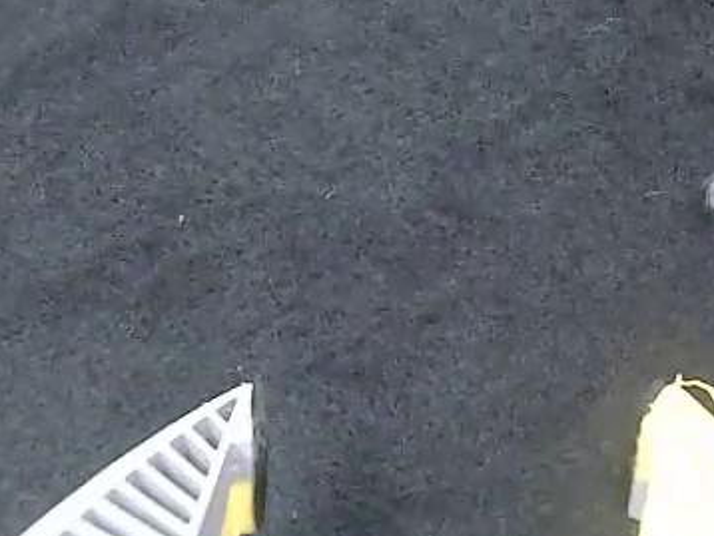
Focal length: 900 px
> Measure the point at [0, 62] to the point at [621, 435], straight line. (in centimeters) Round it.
16cm or so.
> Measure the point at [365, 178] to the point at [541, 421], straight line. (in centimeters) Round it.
6cm or so.
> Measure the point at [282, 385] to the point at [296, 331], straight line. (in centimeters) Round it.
1cm or so.
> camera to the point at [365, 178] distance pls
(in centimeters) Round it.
Estimated at 19cm.
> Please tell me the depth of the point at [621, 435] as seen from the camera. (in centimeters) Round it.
Depth: 17cm.
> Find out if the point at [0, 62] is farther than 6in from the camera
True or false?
true
